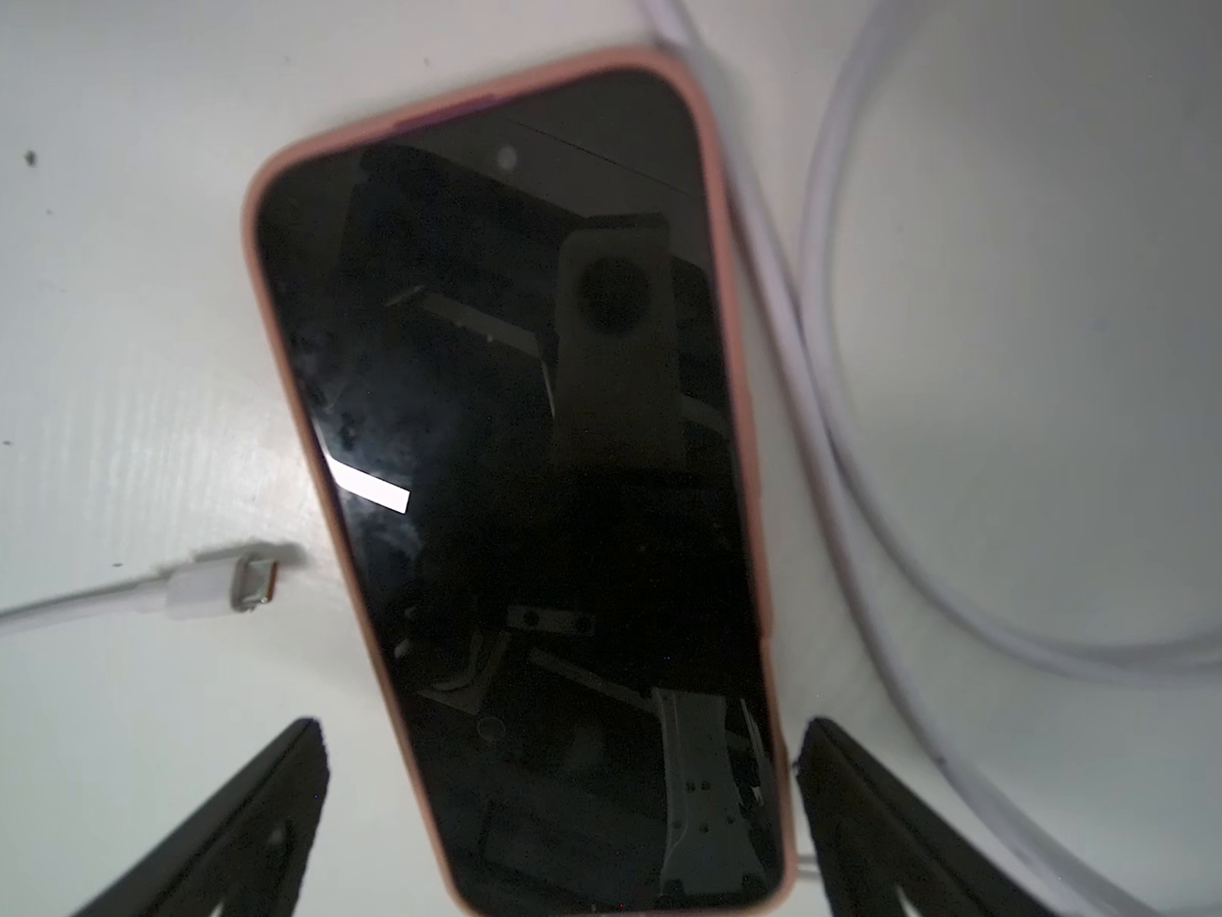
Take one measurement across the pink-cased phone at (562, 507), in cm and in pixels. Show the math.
Actual size ≈ 7.5 cm
Edge pixels: (337, 553), (757, 468)
Size in pixels = √((757 - 337)² + (553 - 468)²) = 429 px
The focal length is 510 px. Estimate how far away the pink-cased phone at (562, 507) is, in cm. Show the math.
Depth = focal length · actual size / size in pixels = 510 · 7.5 / 429 = 8.9 cm
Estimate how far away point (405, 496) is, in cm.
9.1
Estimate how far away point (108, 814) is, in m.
0.129
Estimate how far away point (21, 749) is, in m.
0.127
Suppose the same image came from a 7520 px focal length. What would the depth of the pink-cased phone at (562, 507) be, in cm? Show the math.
Depth = focal length · actual size / size in pixels = 7520 · 7.5 / 429 = 131.5 cm
